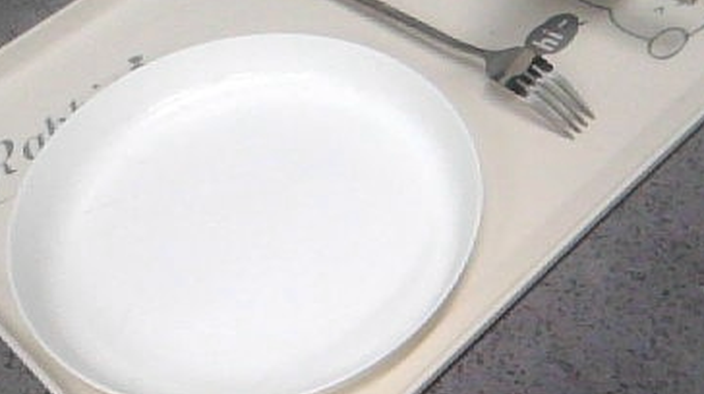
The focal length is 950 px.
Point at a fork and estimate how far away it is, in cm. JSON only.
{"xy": [517, 68], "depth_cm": 39.8}
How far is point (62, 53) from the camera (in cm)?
45.4
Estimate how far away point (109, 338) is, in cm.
35.3
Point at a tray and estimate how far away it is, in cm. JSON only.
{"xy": [650, 58], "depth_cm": 41.5}
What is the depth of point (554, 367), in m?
0.336
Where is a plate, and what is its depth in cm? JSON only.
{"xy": [246, 223], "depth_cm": 38.0}
